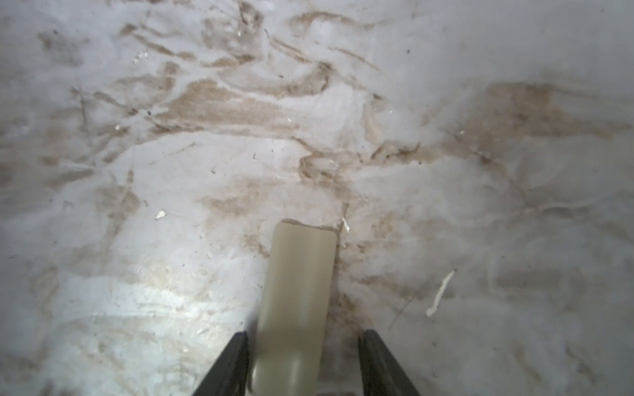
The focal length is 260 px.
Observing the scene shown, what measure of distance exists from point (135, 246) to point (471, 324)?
13.1cm

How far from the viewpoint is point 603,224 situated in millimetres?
104

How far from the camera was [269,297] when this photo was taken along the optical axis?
3.77 inches

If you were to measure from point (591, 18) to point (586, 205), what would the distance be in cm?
6.8

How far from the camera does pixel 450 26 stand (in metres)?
0.10

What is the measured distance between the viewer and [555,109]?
104mm

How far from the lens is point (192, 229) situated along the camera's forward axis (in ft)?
0.32

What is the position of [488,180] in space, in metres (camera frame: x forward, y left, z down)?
(0.103, -0.065, -0.006)

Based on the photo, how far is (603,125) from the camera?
105 millimetres

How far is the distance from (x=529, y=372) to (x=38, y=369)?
0.19 m

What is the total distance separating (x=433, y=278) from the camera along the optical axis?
3.96 inches

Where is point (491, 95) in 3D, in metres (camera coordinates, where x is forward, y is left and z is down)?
(0.104, -0.067, -0.037)

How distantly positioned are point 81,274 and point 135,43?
0.09 metres

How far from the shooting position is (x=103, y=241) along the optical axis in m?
0.10

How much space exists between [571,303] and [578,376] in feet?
0.08

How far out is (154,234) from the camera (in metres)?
0.10

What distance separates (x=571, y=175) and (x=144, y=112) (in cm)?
16.7

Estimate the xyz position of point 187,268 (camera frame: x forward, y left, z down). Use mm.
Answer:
(97, 50, 25)
